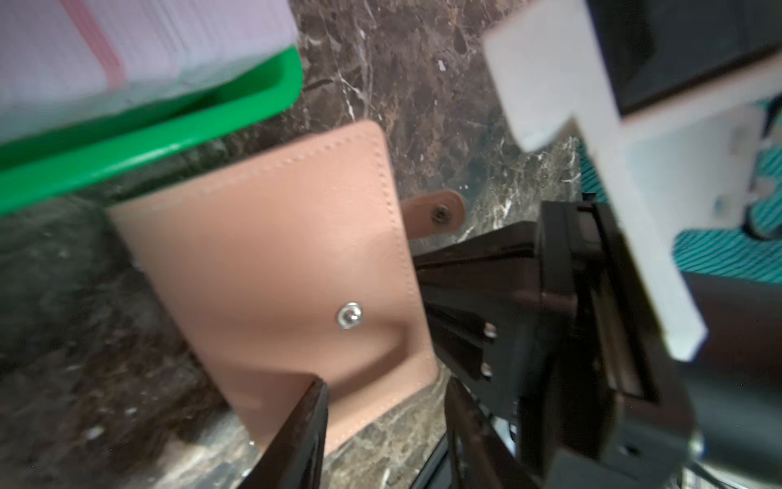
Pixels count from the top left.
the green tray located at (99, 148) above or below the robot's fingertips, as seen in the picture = above
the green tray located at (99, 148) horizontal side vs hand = left
